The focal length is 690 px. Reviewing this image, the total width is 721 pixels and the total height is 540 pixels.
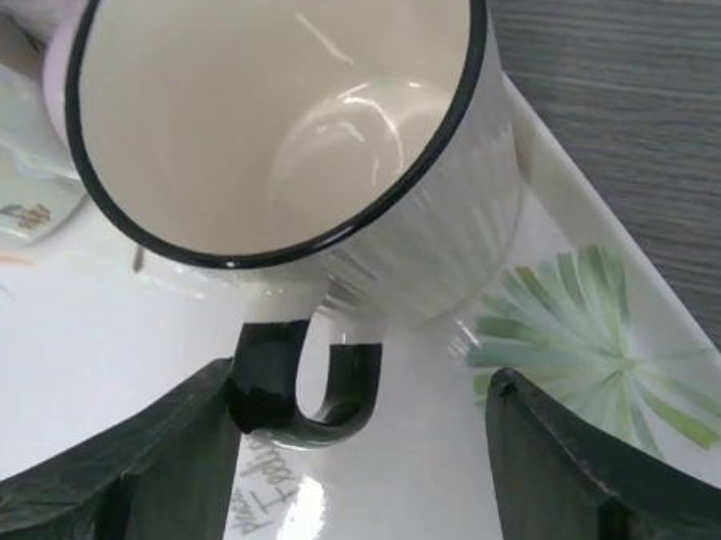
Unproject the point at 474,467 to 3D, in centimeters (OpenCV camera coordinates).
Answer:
(3.3, 5.8, 19.8)

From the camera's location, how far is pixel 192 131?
0.564 feet

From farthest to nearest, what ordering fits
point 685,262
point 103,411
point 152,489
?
point 103,411 > point 685,262 > point 152,489

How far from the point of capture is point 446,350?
20.8 cm

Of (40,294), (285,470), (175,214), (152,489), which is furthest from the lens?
(40,294)

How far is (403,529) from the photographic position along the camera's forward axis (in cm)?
20.1

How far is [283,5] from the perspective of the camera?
0.571 ft

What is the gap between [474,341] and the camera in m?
0.206

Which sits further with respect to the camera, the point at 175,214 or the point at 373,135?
the point at 373,135

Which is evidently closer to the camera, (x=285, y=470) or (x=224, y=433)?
(x=224, y=433)

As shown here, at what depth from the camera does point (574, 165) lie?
193 millimetres

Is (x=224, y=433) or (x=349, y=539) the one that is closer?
(x=224, y=433)

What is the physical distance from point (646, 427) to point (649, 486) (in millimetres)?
116

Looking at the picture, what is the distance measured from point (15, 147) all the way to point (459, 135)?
0.124 metres

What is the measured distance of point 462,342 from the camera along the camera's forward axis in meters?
0.206

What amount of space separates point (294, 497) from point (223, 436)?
0.095m

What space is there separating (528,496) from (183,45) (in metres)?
0.127

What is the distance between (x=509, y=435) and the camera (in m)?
0.120

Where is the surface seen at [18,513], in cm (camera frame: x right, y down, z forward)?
(-3.4, 2.4, 6.9)

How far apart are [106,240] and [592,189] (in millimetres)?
174

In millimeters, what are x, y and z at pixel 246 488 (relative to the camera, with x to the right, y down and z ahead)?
(-36, 70, 220)

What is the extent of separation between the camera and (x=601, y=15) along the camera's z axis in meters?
0.219

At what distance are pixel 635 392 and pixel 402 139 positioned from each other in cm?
9.6
